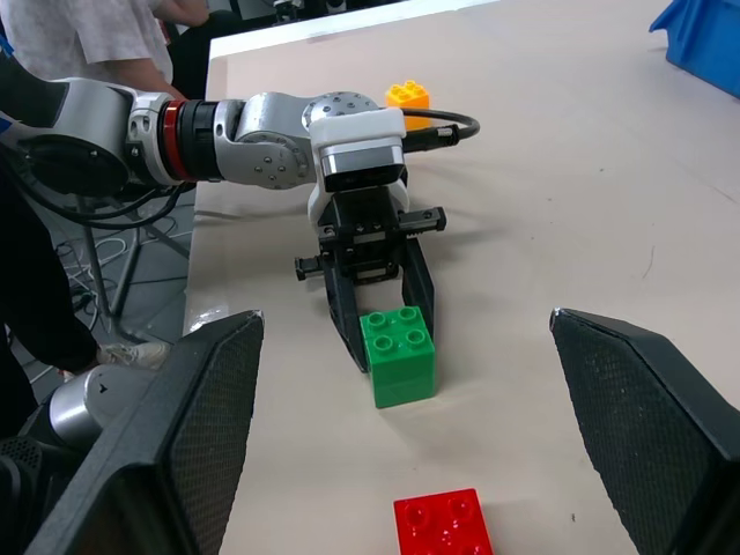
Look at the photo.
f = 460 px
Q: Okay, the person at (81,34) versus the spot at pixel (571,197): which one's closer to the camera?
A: the spot at pixel (571,197)
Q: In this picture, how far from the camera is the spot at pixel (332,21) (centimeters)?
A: 76.7cm
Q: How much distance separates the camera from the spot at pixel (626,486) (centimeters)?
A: 7.5cm
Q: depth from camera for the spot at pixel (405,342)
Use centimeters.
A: 21.9cm
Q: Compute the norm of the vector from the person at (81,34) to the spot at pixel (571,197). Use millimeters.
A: 964mm
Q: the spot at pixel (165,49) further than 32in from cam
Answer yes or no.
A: yes
